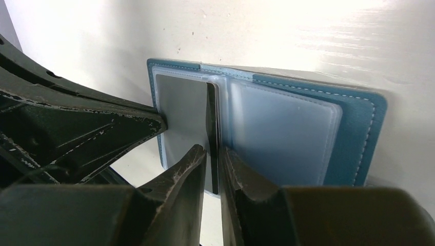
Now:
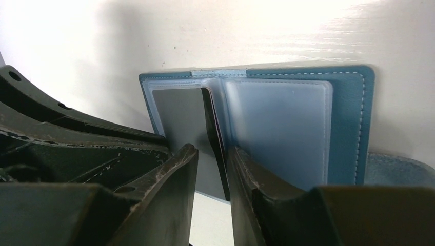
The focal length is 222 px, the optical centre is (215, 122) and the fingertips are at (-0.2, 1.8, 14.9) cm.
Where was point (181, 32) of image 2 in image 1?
[201, 15]
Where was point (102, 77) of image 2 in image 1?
[104, 50]
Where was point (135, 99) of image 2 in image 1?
[134, 74]
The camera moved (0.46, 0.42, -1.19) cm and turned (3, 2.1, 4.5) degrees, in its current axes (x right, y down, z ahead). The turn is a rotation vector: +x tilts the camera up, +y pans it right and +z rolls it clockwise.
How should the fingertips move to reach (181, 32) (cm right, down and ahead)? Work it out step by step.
Match in image 1: (201, 15)
Lens distortion: small
Corrected for the turn = (201, 15) rotated by (-3, -2.1, -4.5) degrees = (185, 30)
Disparity in x = 185 − 181 = 4 px, too small to triangulate
Depth by eye ≈ 14.4 cm
Right of the camera = (x − centre x) × depth ÷ focal length = (181 − 215) × 14.4 ÷ 222 = -2.2 cm
Down from the camera = (y − centre y) × depth ÷ focal length = (32 − 122) × 14.4 ÷ 222 = -5.8 cm
From the fingertips = (right, down, depth) − fingertips = (-2.2, -5.8, 14.4) − (-0.2, 1.8, 14.9) = (-2.0, -7.6, -0.5) cm
Is that point where the fingertips would close? no
